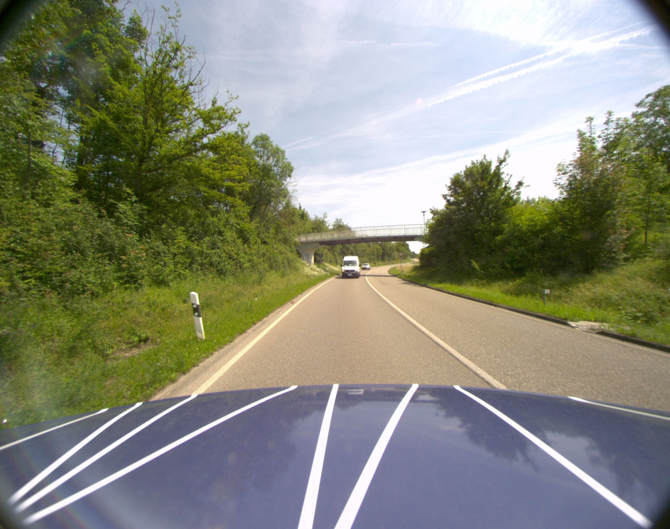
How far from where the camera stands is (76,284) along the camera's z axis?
15.6 ft

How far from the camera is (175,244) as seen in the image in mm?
8644

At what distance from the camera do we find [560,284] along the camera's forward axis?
9.65 m

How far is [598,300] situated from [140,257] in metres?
14.6

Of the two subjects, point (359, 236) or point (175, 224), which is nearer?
point (175, 224)

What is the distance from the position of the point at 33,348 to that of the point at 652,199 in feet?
69.2

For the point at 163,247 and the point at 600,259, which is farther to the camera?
the point at 600,259

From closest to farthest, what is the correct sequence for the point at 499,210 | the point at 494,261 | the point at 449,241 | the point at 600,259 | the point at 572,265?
1. the point at 600,259
2. the point at 572,265
3. the point at 494,261
4. the point at 499,210
5. the point at 449,241

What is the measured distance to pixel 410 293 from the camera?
494 inches

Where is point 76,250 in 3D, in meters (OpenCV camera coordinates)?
(-6.30, -0.41, 5.70)

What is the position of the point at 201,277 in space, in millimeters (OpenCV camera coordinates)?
(-5684, 425, 9894)

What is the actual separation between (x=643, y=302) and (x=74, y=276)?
48.7 feet

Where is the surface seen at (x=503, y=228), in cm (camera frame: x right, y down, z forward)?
(1167, -267, 1638)

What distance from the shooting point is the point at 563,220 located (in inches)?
426

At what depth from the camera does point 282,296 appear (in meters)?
11.3

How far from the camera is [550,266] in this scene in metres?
12.0

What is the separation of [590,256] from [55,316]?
17407 millimetres

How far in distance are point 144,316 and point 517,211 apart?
746 inches

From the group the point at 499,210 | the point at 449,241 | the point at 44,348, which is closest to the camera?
the point at 44,348

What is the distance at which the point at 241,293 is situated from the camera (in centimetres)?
1038

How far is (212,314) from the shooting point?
25.4 ft

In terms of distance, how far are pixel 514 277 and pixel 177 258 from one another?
17.3 meters

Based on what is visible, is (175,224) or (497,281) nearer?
(175,224)
